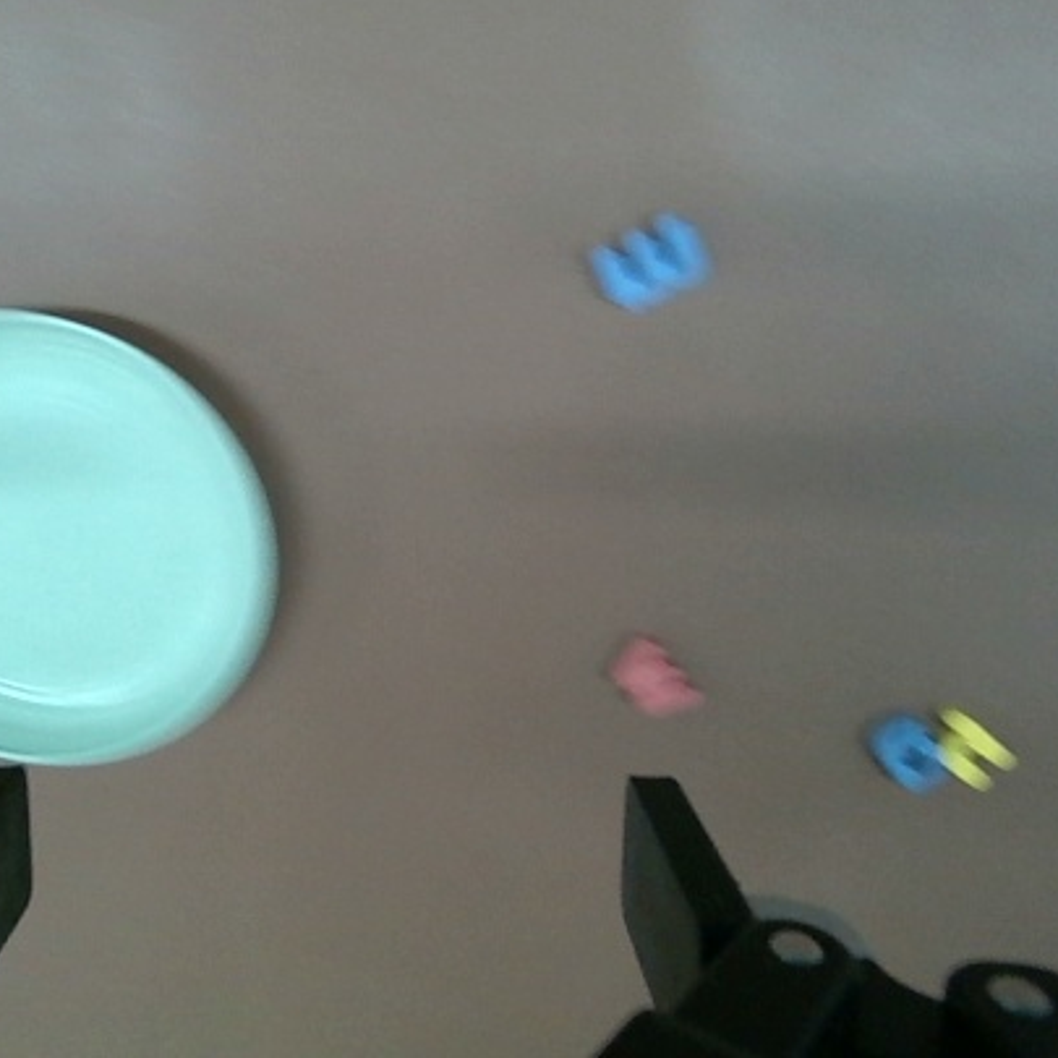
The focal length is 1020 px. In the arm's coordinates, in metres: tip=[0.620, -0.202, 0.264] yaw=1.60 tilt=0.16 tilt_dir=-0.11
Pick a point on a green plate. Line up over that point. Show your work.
Green plate: at (24, 534)
Going straight down, the gripper lands at: (380, 436)
Gap right in the image: about -0.154 m
Gap up in the image: about -0.041 m
Image right, in the arm's axes = (cos(yaw), sin(yaw)) = (cos(1.60), sin(1.60)) = (-0.029, 1.000)
Image up, in the arm's axes = (-sin(yaw), cos(yaw)) = (-1.000, -0.029)
Move = gap right * image right + gap up * image up = -0.154 * (-0.029, 1.000) + (-0.041) * (-1.000, -0.029) = (0.045, -0.153) m
Goal = tip + move = (0.620, -0.202) + (0.045, -0.153) = (0.665, -0.355) m
Distance to move = sqrt(0.045^2 + (-0.153)^2) = 0.159 m
Lined up already (within 0.02 m)? 0.159 >= 0.02, so no
